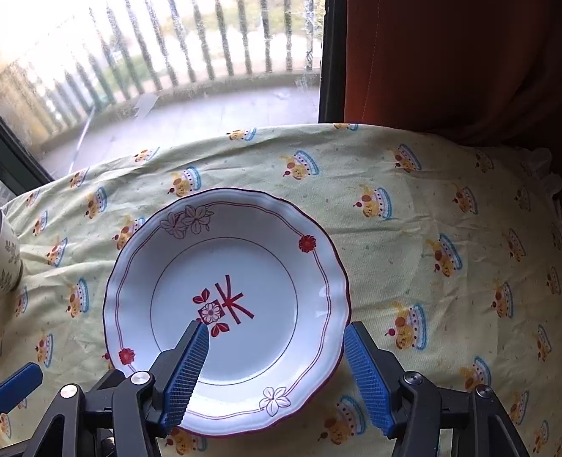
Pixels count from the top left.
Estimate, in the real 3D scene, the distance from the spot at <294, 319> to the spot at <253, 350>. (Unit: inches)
About 1.5 inches apart.
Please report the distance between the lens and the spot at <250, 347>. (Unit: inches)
About 6.7 inches.
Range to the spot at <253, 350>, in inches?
6.6 inches or so.
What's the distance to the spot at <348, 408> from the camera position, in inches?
Maybe 5.7 inches.
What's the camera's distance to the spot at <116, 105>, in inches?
The depth is 66.3 inches.
